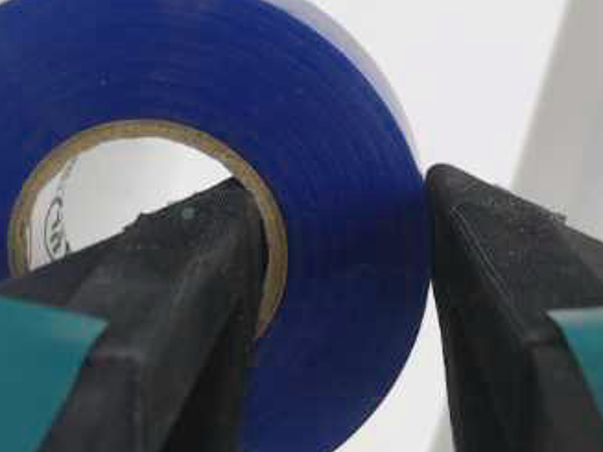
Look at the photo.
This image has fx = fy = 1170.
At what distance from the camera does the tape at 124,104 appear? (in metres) Around 0.127 metres
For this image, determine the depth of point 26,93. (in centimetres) Around 12.7 centimetres
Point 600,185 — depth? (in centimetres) Around 21.6 centimetres
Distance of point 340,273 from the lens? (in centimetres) Around 13.3 centimetres
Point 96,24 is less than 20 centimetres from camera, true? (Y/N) Y
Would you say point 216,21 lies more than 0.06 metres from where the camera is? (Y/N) Y
